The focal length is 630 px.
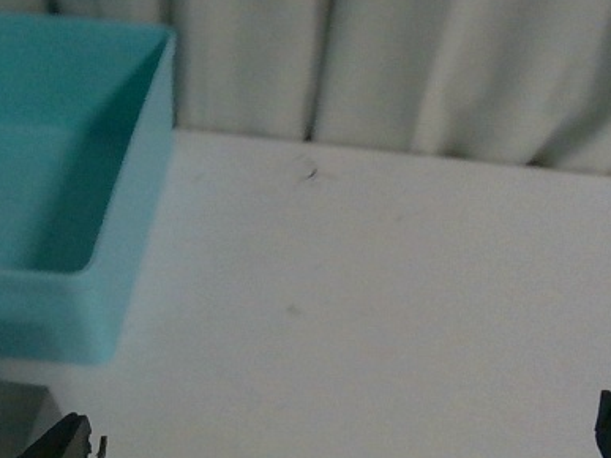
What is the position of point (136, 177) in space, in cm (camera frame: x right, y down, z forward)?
(-10.7, -3.2, 39.4)

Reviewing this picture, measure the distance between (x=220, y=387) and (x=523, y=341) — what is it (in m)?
0.209

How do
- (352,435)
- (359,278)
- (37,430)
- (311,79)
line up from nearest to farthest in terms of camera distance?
(37,430) < (352,435) < (359,278) < (311,79)

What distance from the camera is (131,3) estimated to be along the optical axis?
45.1 cm

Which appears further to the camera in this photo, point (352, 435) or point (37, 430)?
point (352, 435)

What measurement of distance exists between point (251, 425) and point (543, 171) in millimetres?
343

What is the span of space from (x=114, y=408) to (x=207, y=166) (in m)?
0.221

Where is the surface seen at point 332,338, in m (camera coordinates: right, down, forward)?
(0.018, 0.074, 0.420)

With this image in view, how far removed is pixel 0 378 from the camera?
37.4 centimetres

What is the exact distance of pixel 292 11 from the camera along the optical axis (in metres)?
0.460

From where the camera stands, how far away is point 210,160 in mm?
524

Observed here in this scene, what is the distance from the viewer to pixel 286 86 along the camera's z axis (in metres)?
0.509

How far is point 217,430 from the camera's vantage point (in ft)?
1.204

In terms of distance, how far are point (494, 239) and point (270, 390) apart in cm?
22.0

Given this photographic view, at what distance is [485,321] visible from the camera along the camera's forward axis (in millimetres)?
442

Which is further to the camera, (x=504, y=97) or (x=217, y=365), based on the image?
(x=504, y=97)

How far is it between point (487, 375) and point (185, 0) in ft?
1.070

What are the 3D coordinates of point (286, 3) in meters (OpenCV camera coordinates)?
(-0.014, -0.158, 0.455)

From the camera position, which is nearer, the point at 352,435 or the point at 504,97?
the point at 352,435

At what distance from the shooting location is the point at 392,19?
0.451 metres

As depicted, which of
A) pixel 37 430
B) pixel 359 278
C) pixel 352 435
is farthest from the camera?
pixel 359 278

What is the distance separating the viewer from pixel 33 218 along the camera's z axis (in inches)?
17.92

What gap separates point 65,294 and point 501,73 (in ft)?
1.186
